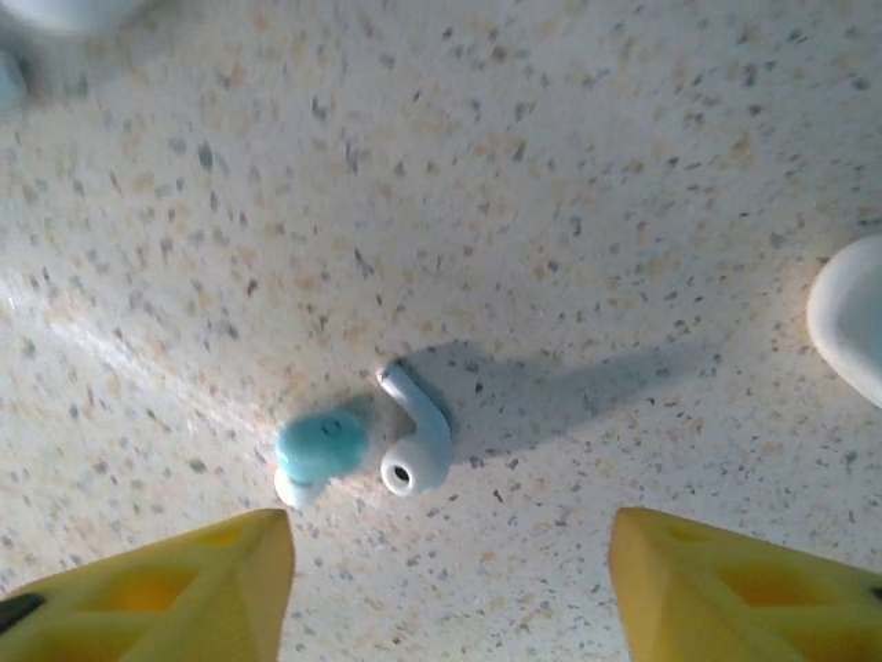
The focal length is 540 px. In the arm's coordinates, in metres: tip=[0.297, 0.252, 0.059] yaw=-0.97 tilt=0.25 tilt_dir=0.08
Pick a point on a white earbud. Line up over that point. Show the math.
White earbud: at (415, 468)
Going straight down, the gripper lands at: (430, 446)
Gap right in the picture ~ -0.004 m
Gap up in the picture ~ -0.003 m
Picture right, in the arm's axes = (cos(yaw), sin(yaw)) = (cos(-0.97), sin(-0.97)) = (0.565, -0.825)
Picture up, in the arm's axes = (-sin(yaw), cos(yaw)) = (0.825, 0.565)
Move = gap right * picture right + gap up * picture up = -0.004 * (0.565, -0.825) + (-0.003) * (0.825, 0.565) = (-0.005, 0.002) m
Goal = tip + move = (0.297, 0.252) + (-0.005, 0.002) = (0.292, 0.254) m
Length of the move = sqrt((-0.005)**2 + 0.002**2) = 0.005 m
Lined up already (within 0.02 m)? 0.005 < 0.02, so yes
